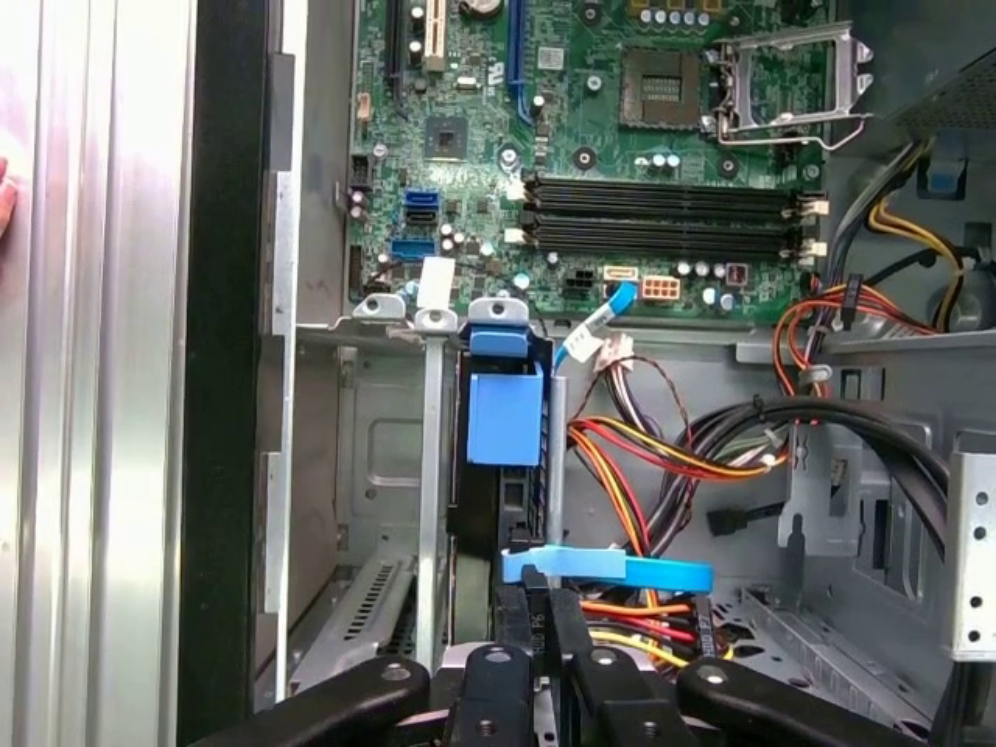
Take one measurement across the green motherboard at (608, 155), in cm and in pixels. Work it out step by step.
Actual span ~ 24.2 cm
Edges: (352, 146), (820, 164)
Span in pixels = sqrt((820 - 352)**2 + (164 - 146)**2) = 468 px
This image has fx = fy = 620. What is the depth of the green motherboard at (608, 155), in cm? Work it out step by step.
Depth = focal length * actual span / span in pixels = 620 * 24.2 / 468 = 32.1 cm
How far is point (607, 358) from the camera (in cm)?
31.7
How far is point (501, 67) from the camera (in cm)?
31.4
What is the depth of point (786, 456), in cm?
28.1
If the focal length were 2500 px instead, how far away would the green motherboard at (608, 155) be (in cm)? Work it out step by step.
Depth = focal length * actual span / span in pixels = 2500 * 24.2 / 468 = 129.3 cm
